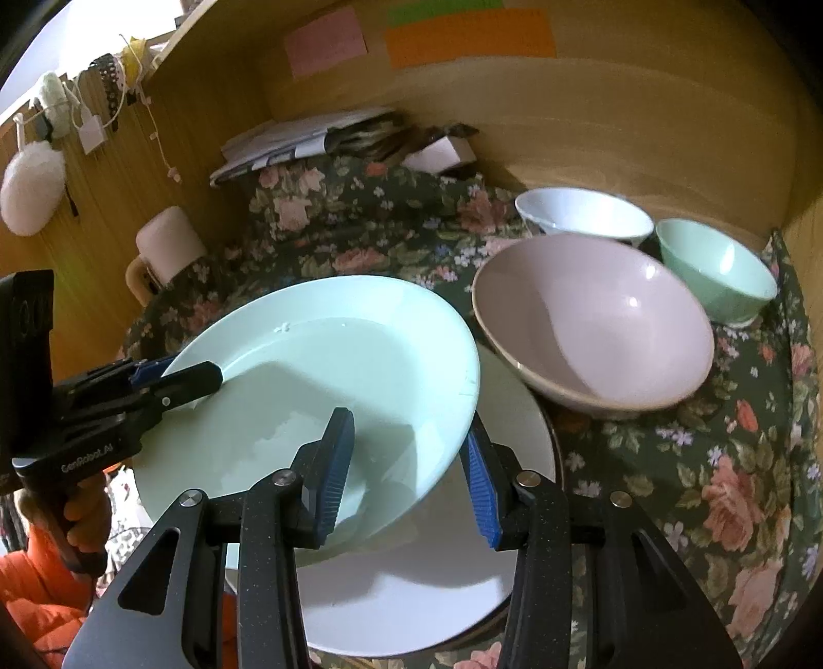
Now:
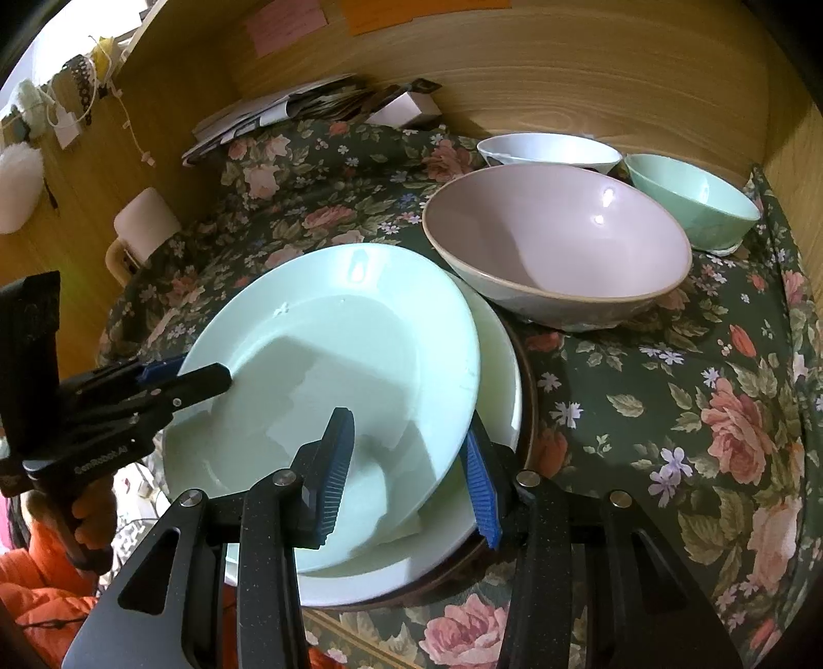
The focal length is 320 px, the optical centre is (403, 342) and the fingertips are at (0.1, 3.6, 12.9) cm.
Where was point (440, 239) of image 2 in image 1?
[485, 317]
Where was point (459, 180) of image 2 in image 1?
[502, 251]
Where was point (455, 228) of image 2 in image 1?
[499, 305]
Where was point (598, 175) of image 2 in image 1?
[632, 250]
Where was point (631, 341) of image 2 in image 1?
[648, 421]
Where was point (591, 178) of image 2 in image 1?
[626, 256]
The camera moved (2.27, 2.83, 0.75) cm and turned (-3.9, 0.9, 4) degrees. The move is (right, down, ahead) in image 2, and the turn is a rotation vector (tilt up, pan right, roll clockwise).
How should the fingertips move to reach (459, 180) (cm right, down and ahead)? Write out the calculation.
Match in image 1: (502, 251)
Lens distortion: too large to triangulate
Estimated depth ≈ 19.2 cm
Right of the camera ≈ 3.8 cm
Down from the camera ≈ -10.8 cm
From the fingertips = (right, down, depth) - fingertips = (3.8, -10.8, 19.2) - (0.1, 3.6, 12.9) = (3.7, -14.4, 6.3) cm
Is that point where the fingertips would close? no
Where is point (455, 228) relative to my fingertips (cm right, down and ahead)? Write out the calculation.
Match in image 1: (499, 305)
Lens distortion: too large to triangulate
Estimated depth ≈ 17.9 cm
Right of the camera ≈ 3.1 cm
Down from the camera ≈ -6.7 cm
From the fingertips = (right, down, depth) - fingertips = (3.1, -6.7, 17.9) - (0.1, 3.6, 12.9) = (3.0, -10.3, 5.0) cm
Is that point where the fingertips would close? no
